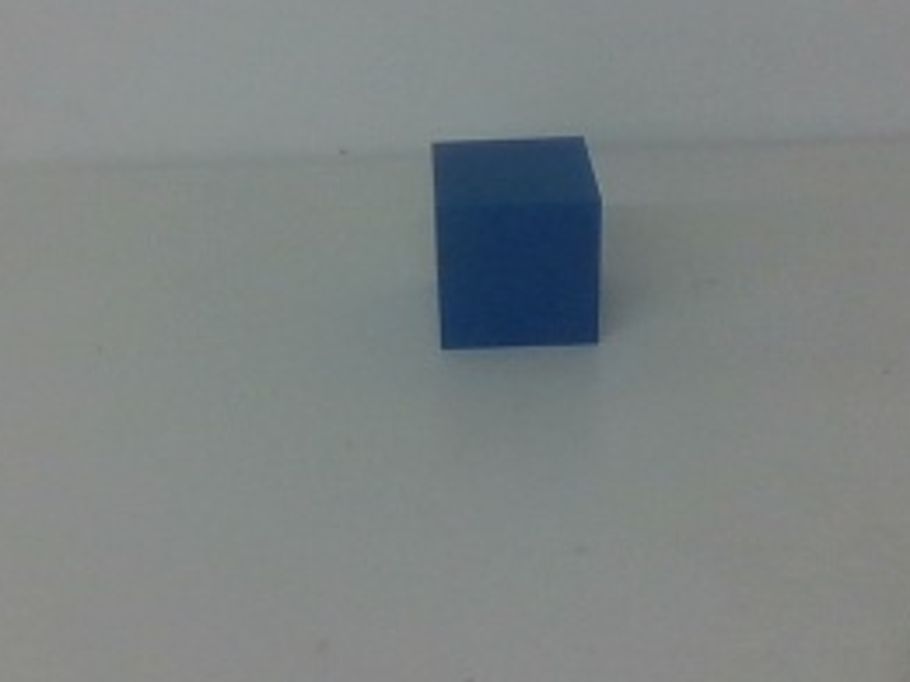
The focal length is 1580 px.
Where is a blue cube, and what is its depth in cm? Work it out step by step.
Position in the image: (516, 187)
Edges: (515, 143), (522, 345)
Span in the image = √((522 − 515)² + (345 − 143)²) = 202 px
Actual span ≈ 6.7 cm
Distance = focal length × actual span ÷ span in the image = 1580 × 6.7 ÷ 202 = 52.4 cm
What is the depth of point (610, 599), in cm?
39.2
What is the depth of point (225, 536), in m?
0.424
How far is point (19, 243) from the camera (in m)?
0.601
